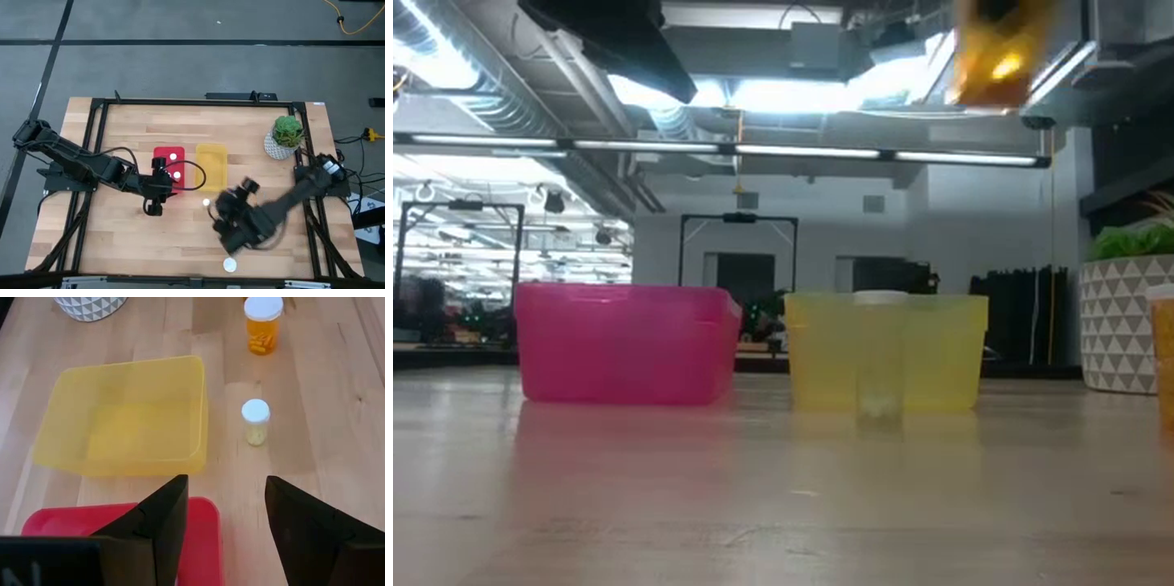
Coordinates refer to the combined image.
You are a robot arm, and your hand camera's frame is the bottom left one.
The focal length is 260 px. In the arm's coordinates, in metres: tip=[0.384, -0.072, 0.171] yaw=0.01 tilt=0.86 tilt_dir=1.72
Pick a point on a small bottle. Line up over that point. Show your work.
Small bottle: pixel (255, 421)
Going straight down, the gripper lands at: (244, 545)
Gap right in the picture ≈ 0.022 m
Gap up in the picture ≈ 0.105 m
Picture right, in the arm's axes = (cos(yaw), sin(yaw)) = (cos(0.01), sin(0.01)) = (1.000, 0.010)
Picture up, in the arm's axes = (-sin(yaw), cos(yaw)) = (-0.010, 1.000)
Move = gap right × picture right + gap up × picture up = 0.022 × (1.000, 0.010) + 0.105 × (-0.010, 1.000) = (0.021, 0.105) m
Target = tip + move = (0.384, -0.072) + (0.021, 0.105) = (0.405, 0.033) m
Length of the move = √(0.021² + 0.105²) = 0.107 m
Lined up already (within 0.02 m)? 0.107 ≥ 0.02, so no
